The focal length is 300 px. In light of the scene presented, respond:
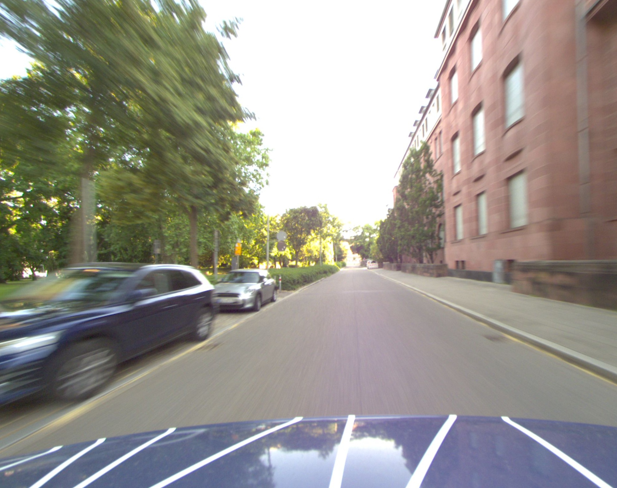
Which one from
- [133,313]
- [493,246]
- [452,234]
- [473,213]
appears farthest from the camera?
[452,234]

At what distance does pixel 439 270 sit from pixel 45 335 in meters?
20.5

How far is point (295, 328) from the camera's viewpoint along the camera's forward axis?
26.1 ft

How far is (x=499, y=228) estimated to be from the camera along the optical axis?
12.8m

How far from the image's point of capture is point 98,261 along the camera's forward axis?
49.5 meters

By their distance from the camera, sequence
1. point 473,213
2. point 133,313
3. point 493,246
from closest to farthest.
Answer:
point 133,313 → point 493,246 → point 473,213

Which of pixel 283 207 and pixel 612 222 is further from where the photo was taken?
pixel 283 207

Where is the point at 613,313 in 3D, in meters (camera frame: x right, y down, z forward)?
(6.76, 1.52, 5.60)

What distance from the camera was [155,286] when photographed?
568cm

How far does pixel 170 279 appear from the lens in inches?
236

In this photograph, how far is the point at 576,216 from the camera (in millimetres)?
9004

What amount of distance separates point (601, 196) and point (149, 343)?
44.2ft

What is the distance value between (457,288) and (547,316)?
23.0 feet

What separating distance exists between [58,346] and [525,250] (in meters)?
13.2

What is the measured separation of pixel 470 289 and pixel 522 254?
110 inches

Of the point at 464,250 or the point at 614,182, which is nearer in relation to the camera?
the point at 614,182

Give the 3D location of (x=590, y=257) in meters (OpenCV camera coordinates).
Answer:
(9.58, 0.44, 8.82)

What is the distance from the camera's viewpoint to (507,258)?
11.8 m

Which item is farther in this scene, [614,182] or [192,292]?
[614,182]

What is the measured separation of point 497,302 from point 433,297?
9.73 ft

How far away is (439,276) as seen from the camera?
2007 centimetres

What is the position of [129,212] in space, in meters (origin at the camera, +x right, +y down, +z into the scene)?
(-8.50, -1.45, 16.24)

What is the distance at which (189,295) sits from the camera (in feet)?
21.3
